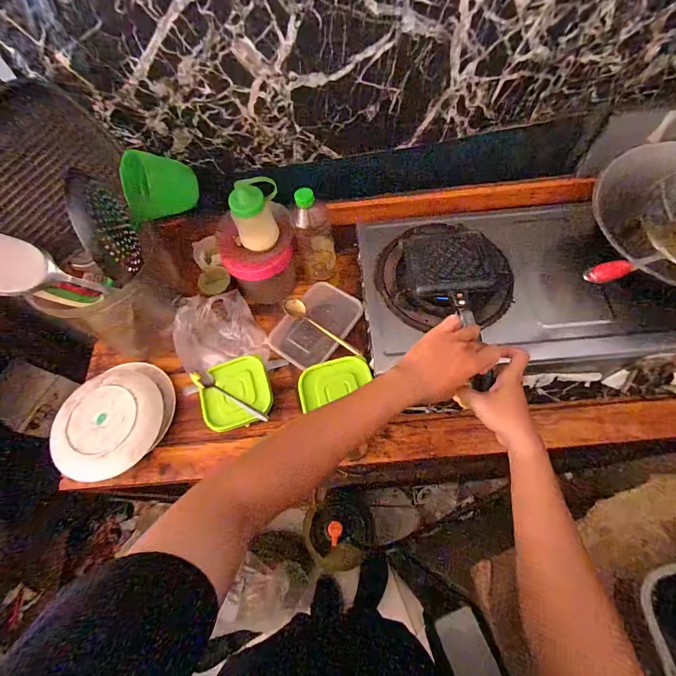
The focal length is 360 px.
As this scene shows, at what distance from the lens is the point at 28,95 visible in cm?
54.7

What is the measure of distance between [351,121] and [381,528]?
1.375 meters

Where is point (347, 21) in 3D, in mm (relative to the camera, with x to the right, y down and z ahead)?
(15, -471, 531)

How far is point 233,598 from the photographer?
3.381 feet

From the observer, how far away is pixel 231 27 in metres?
0.513

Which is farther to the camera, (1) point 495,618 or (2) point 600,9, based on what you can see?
(2) point 600,9

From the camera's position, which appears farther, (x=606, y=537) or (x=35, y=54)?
(x=35, y=54)

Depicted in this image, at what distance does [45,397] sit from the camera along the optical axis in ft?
3.517

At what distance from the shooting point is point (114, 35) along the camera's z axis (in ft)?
1.658

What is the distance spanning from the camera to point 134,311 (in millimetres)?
683

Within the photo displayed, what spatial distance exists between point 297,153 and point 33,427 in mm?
1111

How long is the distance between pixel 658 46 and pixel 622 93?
77 mm

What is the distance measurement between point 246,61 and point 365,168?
0.296 meters

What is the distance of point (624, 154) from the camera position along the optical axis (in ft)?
2.009

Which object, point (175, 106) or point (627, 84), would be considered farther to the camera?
point (627, 84)

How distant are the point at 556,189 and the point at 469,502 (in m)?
1.167

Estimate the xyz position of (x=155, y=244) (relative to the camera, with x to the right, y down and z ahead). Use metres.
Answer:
(-0.345, -0.177, 0.676)

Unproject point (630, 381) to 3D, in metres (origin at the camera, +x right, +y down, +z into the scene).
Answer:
(0.500, 0.074, 0.610)

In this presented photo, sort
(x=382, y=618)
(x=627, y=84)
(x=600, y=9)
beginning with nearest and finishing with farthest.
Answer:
(x=600, y=9) < (x=627, y=84) < (x=382, y=618)

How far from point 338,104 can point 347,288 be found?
1.141 ft

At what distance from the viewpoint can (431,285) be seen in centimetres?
60.2

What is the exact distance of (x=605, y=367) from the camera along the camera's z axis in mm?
597

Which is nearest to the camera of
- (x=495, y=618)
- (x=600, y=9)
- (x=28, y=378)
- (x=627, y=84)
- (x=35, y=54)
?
(x=495, y=618)
